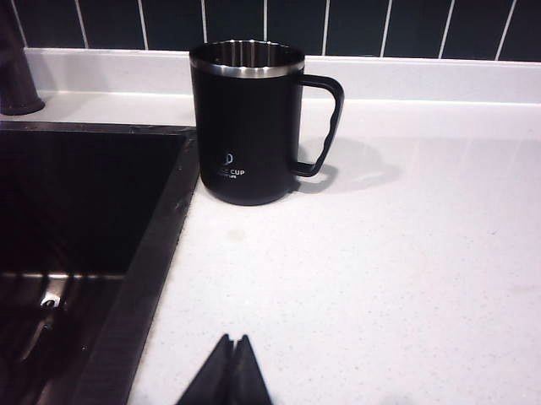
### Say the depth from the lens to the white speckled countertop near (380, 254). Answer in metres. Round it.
0.27 metres

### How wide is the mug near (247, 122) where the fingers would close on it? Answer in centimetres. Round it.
11 centimetres

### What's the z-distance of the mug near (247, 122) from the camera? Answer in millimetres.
266 millimetres

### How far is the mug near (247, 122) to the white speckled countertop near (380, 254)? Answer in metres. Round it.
0.13 metres

